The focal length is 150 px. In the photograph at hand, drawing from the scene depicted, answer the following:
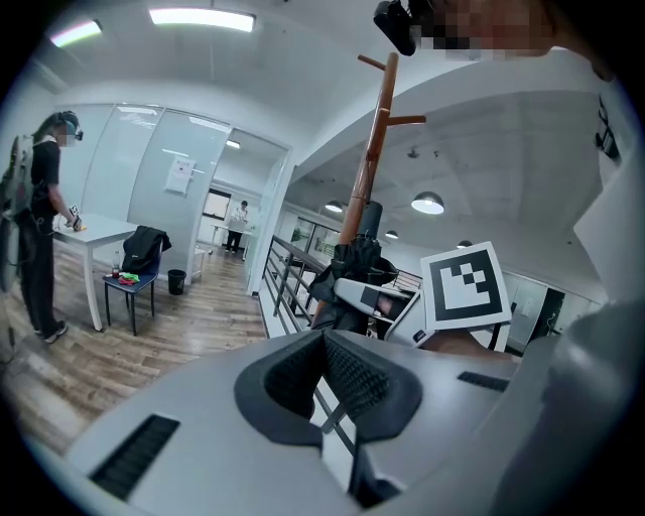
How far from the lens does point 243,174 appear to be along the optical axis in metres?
3.42

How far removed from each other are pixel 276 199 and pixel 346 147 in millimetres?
1248

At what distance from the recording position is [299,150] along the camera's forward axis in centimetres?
210.8

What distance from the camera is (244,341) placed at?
1337 millimetres

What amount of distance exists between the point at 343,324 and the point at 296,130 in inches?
109.28

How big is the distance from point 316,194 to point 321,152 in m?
3.54

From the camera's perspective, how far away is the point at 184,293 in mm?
1594

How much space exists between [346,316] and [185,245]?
2.52m

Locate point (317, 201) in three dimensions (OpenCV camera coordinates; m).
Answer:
(-0.151, -1.932, 5.152)

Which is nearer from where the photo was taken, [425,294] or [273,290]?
[425,294]

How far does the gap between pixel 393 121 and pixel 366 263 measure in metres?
0.31

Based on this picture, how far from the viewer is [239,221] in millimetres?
3920

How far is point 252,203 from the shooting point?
392.5 centimetres

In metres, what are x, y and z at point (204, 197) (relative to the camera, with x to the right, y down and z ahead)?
(-1.627, -0.815, 1.713)

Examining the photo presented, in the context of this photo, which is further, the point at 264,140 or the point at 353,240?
the point at 264,140

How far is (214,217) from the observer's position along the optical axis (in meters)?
3.97

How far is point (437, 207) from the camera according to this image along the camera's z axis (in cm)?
193.1

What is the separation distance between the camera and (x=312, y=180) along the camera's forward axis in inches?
187.88

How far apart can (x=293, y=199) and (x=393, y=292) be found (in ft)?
17.13

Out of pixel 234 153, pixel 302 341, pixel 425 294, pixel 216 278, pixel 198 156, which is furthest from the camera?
pixel 234 153

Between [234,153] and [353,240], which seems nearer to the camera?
[353,240]

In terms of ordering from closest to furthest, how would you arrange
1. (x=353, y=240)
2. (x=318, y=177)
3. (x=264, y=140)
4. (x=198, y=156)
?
(x=353, y=240) < (x=198, y=156) < (x=264, y=140) < (x=318, y=177)

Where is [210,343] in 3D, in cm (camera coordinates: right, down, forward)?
(-103.2, 80.4, 110.2)
